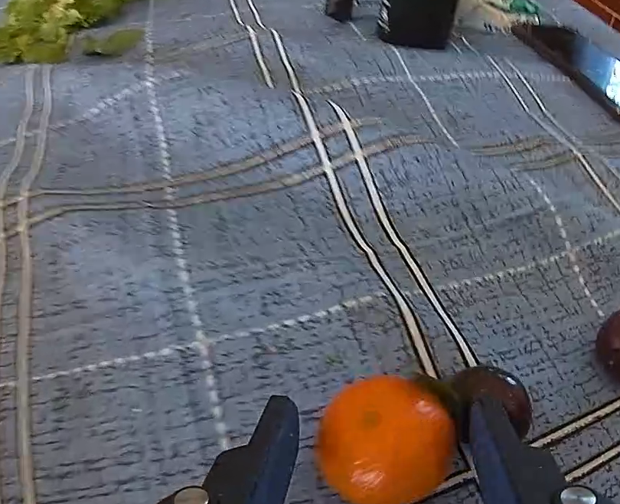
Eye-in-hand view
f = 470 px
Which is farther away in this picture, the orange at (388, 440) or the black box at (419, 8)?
The black box

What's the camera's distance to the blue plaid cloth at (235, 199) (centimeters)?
19.7 centimeters

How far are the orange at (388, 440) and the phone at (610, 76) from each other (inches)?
13.6 inches

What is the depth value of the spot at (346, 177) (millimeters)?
203 millimeters

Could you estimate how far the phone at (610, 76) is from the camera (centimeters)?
29.9 centimeters

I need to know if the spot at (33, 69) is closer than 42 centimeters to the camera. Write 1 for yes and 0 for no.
1

